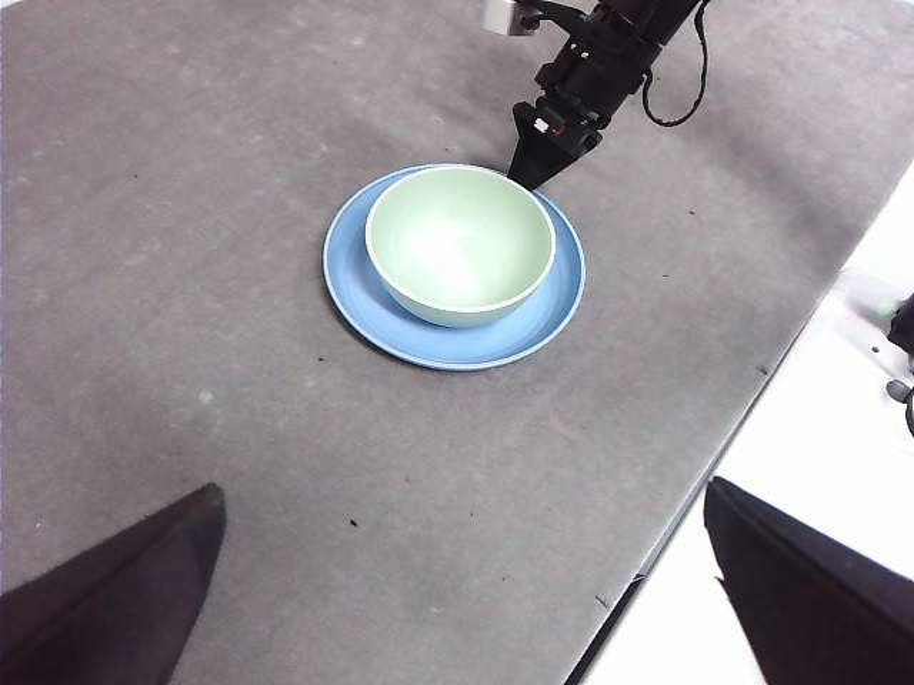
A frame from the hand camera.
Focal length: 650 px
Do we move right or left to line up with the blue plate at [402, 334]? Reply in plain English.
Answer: Left.
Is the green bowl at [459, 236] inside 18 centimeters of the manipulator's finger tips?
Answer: No
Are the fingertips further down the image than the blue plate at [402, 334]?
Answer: Yes.
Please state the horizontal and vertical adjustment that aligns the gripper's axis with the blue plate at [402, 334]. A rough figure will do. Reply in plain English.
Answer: The gripper should go 5 centimeters left and 9 centimeters down.
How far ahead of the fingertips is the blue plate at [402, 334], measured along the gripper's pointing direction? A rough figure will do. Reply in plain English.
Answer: The blue plate at [402, 334] is 34 centimeters ahead.
